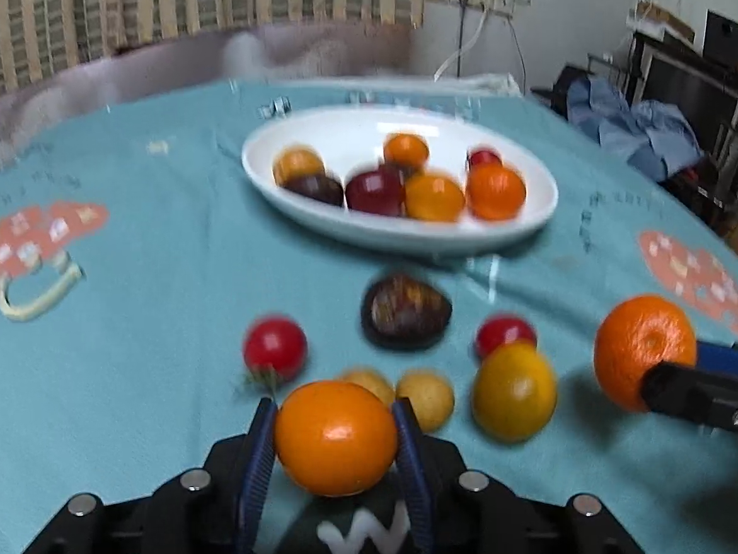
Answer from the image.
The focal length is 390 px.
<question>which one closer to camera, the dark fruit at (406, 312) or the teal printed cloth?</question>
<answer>the dark fruit</answer>
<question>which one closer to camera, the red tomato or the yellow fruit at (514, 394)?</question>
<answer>the yellow fruit</answer>
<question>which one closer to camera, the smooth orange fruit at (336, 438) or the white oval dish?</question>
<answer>the smooth orange fruit</answer>
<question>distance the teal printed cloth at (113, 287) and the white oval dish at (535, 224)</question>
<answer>about 26.5 cm</answer>
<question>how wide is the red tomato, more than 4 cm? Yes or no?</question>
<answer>no</answer>
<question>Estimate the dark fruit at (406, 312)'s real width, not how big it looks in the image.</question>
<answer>about 4.2 cm</answer>
